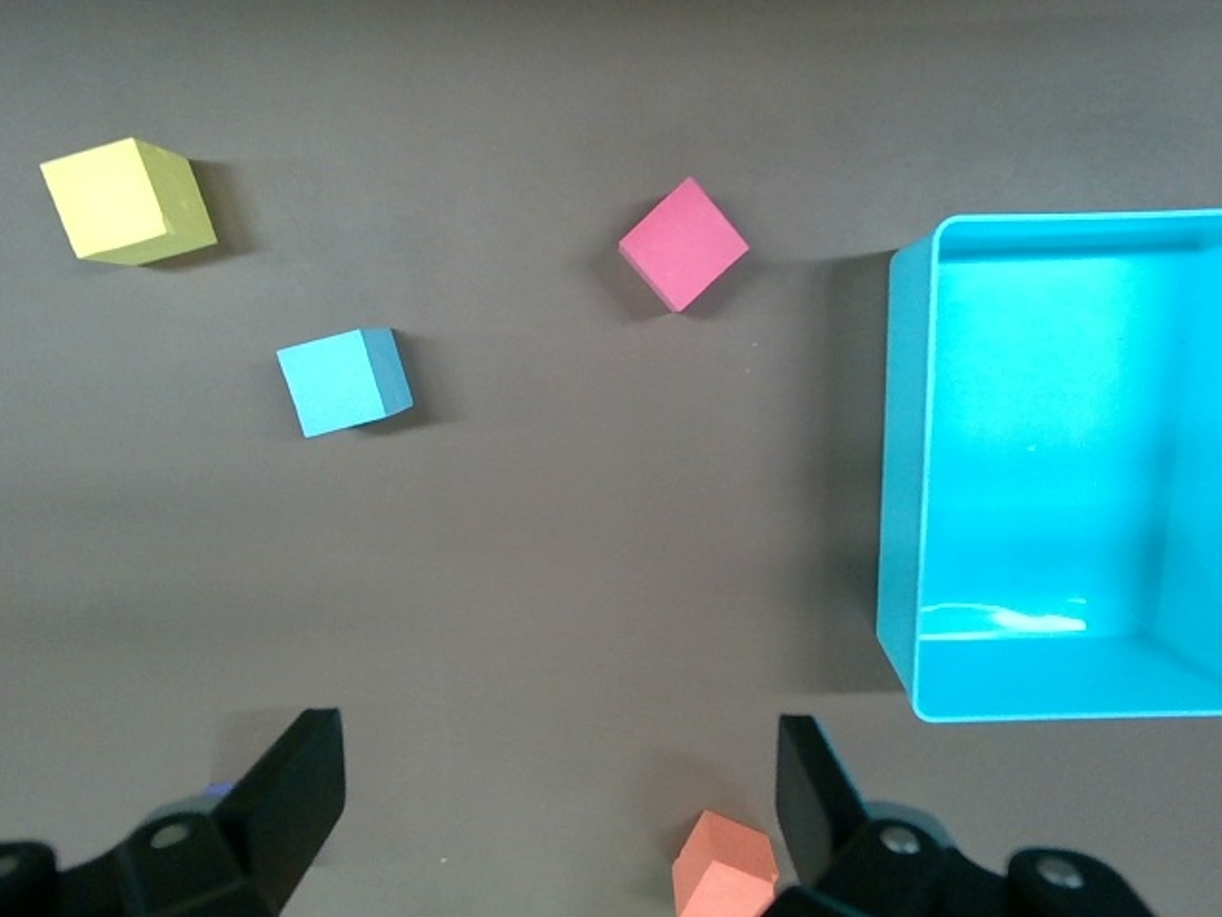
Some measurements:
| the block at pixel (125,195) breadth (mm) | 84 |
